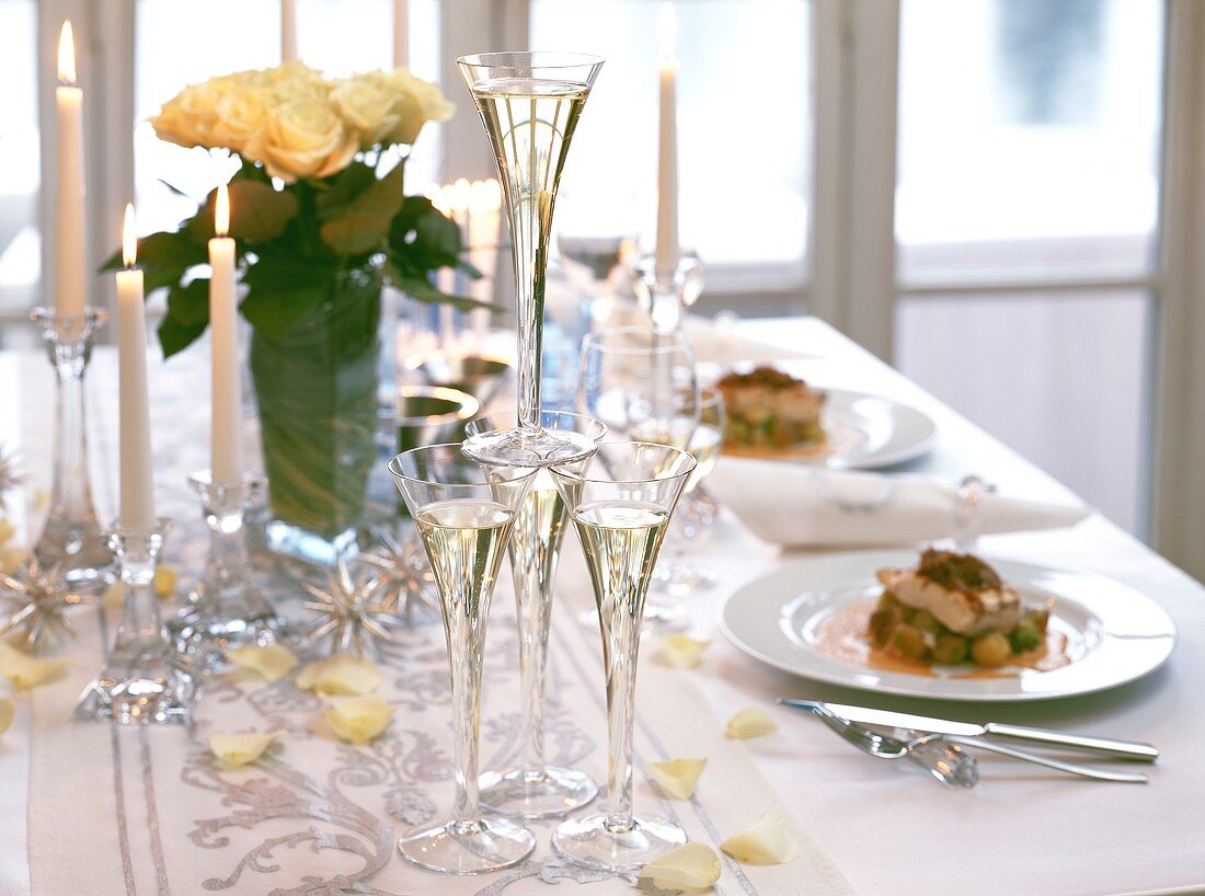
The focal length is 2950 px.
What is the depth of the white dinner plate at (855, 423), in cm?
245.2
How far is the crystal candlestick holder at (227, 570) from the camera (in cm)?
193.7
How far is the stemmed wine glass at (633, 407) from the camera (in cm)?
202.0
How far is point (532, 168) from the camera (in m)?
1.596
